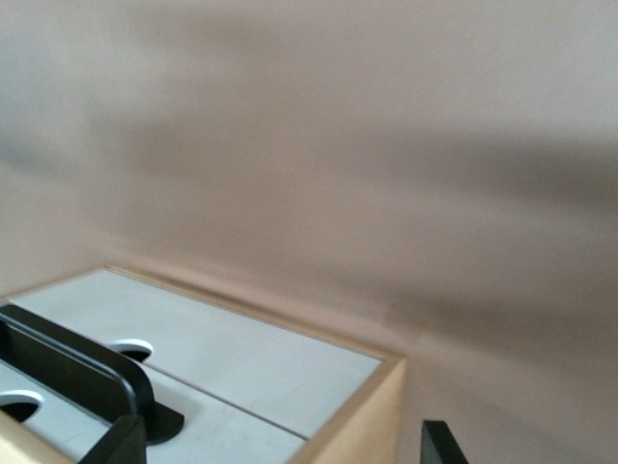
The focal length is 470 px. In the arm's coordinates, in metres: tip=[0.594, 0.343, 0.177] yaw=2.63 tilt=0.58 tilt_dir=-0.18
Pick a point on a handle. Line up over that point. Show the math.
Handle: pixel (71, 365)
Going straight down, the gripper lands at: (442, 280)
Gap right in the picture ≈ -0.189 m
Gap up in the picture ≈ -0.044 m
Picture right, in the arm's axes = (cos(yaw), sin(yaw)) = (cos(2.63), sin(2.63)) = (-0.872, 0.490)
Picture up, in the arm's axes = (-sin(yaw), cos(yaw)) = (-0.490, -0.872)
Move = gap right × picture right + gap up × picture up = -0.189 × (-0.872, 0.490) + (-0.044) × (-0.490, -0.872) = (0.186, -0.054) m
New position = tip + move = (0.594, 0.343) + (0.186, -0.054) = (0.780, 0.289) m
Length of the move = √(0.186² + (-0.054)²) = 0.194 m
Lined up before moving (within 0.02 m)? 0.194 ≥ 0.02, so no
